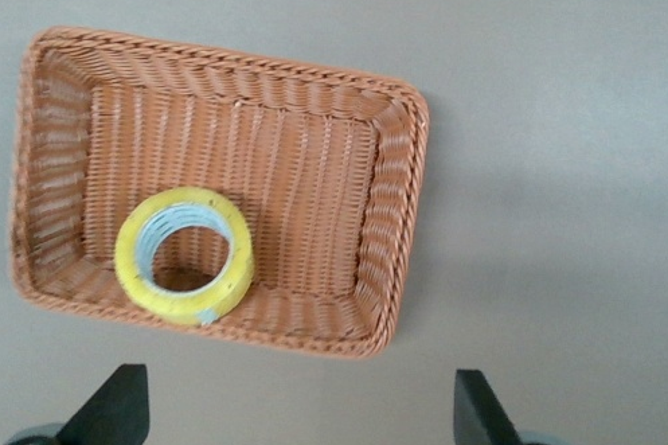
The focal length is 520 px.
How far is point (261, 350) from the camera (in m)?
0.529
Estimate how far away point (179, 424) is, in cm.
53.9
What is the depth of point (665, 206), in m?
0.506
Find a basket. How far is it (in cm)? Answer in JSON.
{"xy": [317, 155], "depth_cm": 49.7}
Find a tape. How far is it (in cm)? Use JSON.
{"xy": [186, 254], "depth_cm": 51.4}
